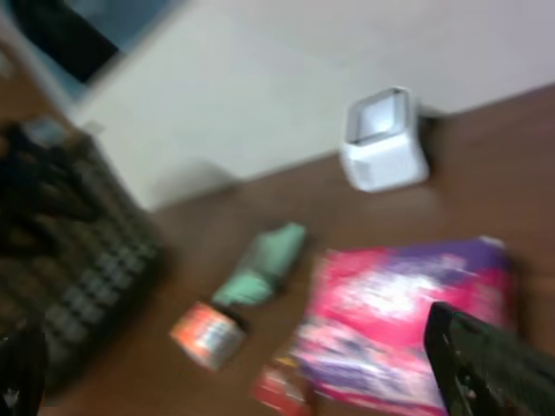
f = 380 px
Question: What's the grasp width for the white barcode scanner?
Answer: 9.3 cm wide.

